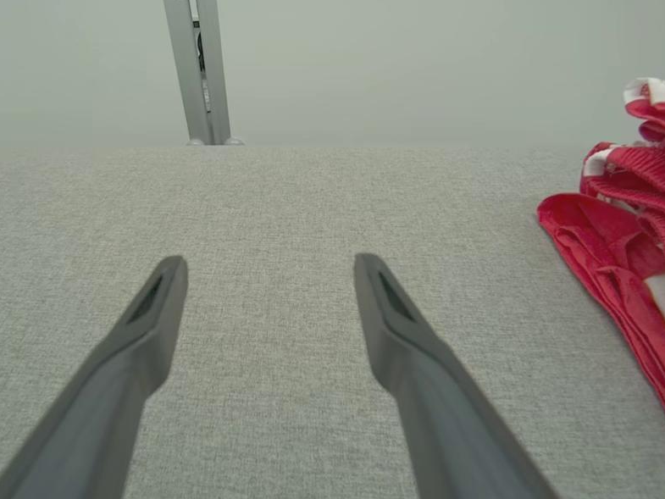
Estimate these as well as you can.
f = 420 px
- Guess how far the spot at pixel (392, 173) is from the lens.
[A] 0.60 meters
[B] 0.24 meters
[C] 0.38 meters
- [C] 0.38 meters
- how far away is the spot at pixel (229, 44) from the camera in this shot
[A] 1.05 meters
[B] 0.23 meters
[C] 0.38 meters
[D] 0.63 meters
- [D] 0.63 meters
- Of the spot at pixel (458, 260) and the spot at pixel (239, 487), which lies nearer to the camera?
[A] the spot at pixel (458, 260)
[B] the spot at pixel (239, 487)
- [B] the spot at pixel (239, 487)
